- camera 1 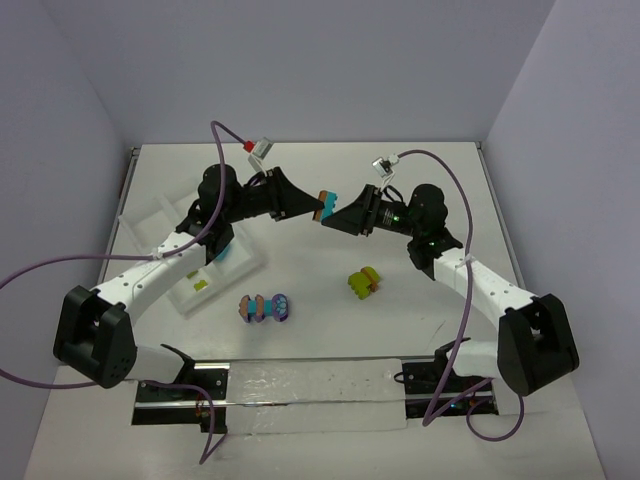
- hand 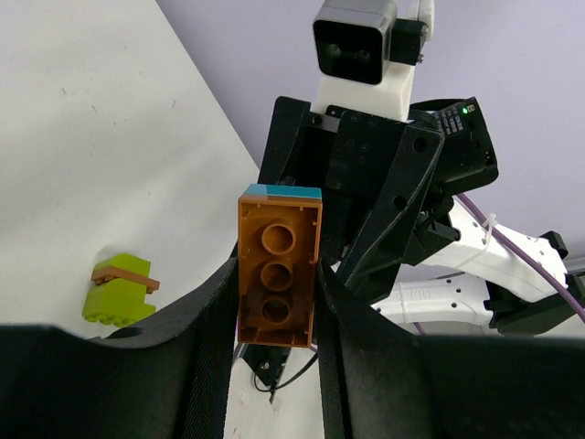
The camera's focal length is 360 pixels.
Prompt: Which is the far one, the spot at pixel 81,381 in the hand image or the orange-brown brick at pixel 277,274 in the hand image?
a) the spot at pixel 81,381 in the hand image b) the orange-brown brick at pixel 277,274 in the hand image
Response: b) the orange-brown brick at pixel 277,274 in the hand image

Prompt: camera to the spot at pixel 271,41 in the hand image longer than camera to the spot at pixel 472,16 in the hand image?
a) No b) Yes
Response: b) Yes

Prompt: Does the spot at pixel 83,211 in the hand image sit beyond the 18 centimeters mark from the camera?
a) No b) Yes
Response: b) Yes

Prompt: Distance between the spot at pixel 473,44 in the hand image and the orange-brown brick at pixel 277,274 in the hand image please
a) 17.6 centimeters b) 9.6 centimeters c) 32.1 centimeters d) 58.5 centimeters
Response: d) 58.5 centimeters

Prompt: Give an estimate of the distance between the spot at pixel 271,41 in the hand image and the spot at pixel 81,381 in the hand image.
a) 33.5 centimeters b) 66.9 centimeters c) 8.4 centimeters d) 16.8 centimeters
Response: b) 66.9 centimeters

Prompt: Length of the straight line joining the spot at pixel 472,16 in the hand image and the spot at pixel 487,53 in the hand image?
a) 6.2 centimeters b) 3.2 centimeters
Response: a) 6.2 centimeters

